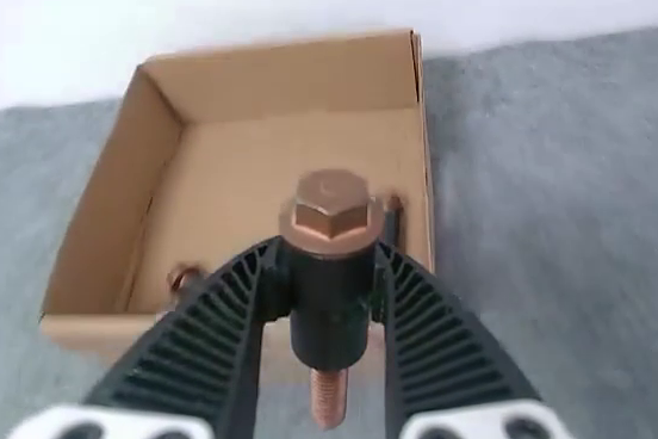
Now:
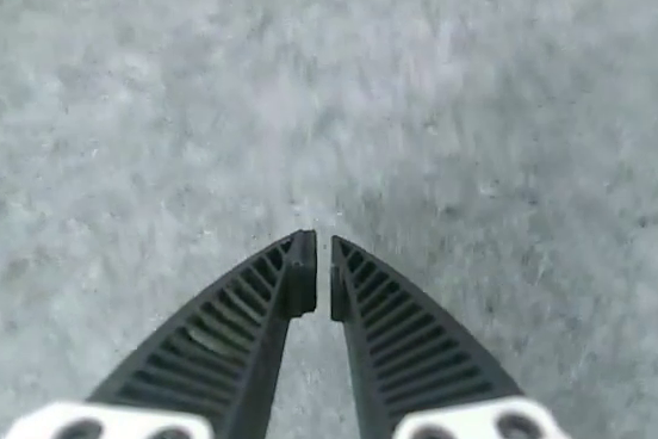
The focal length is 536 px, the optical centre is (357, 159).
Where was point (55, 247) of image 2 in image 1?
out of view
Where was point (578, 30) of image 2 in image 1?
out of view
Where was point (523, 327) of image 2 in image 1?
out of view
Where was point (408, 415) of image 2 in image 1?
on the gripper
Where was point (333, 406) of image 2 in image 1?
out of view
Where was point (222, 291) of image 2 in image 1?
on the gripper
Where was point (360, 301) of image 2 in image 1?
on the gripper
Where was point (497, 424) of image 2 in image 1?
on the gripper
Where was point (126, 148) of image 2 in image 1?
out of view
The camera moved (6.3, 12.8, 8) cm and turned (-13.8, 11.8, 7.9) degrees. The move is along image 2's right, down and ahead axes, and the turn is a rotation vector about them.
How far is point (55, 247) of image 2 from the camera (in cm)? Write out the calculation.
Same point in image 1: out of view, so can't triangulate
Depth by eye: about 17.9 cm
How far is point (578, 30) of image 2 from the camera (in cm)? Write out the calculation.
Same point in image 1: out of view, so can't triangulate
Depth by eye: about 20.0 cm
